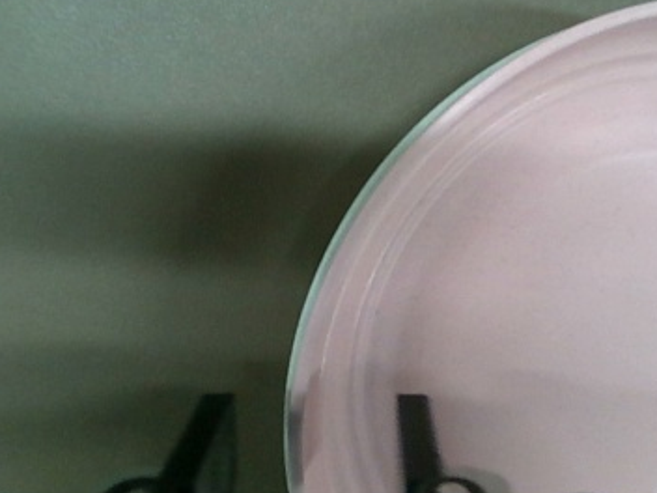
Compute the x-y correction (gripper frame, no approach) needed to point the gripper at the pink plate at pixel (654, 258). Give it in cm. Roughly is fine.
right by 9 cm and up by 3 cm
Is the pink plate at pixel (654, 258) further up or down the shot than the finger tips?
up
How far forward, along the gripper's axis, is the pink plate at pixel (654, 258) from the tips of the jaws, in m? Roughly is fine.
0.04 m
